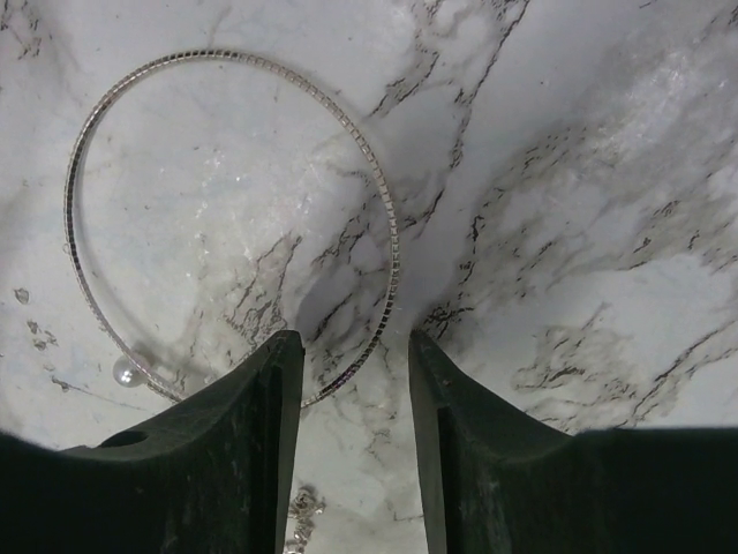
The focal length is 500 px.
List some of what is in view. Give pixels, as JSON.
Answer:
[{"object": "necklace", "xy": [396, 260]}]

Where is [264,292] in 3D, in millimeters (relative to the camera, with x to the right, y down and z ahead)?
(-32, 5, 153)

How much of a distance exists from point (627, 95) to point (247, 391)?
109mm

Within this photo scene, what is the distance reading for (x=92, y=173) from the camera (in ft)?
0.483

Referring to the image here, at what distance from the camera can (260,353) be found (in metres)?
0.123

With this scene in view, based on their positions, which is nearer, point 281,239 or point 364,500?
point 281,239

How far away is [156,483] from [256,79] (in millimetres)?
107

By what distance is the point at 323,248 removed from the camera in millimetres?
145

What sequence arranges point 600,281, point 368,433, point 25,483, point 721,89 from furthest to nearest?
point 368,433, point 600,281, point 721,89, point 25,483

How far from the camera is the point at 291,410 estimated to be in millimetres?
126

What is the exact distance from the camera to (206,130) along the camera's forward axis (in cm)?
13.7

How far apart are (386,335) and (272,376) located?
5.2cm

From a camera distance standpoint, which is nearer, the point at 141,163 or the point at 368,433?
the point at 141,163

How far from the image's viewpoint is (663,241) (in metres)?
0.129

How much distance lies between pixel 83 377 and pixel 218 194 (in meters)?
0.091

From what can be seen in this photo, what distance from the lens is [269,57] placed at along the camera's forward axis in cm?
12.7

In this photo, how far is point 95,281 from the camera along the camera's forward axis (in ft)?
0.531

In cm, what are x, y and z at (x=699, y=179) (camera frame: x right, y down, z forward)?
(8.1, -2.4, 12.2)
